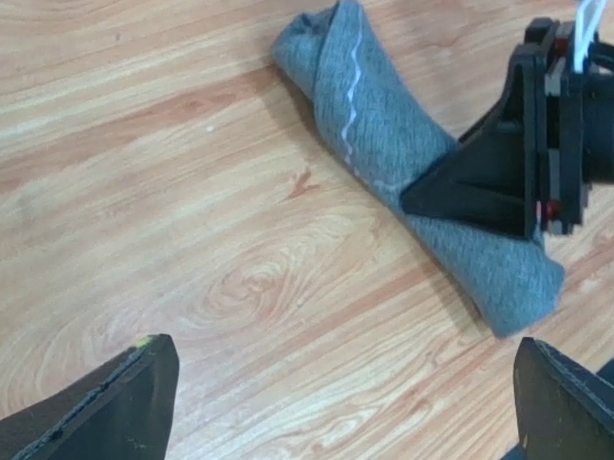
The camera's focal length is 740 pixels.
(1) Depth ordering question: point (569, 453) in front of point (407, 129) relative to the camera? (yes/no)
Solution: yes
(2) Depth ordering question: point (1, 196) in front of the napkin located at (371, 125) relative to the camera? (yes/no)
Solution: yes
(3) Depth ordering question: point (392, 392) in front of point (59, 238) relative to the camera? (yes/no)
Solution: no
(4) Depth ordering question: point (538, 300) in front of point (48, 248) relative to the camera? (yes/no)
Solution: no
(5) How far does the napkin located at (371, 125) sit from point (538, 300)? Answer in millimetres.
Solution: 143 mm
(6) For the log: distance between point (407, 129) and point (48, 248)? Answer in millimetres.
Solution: 194 mm
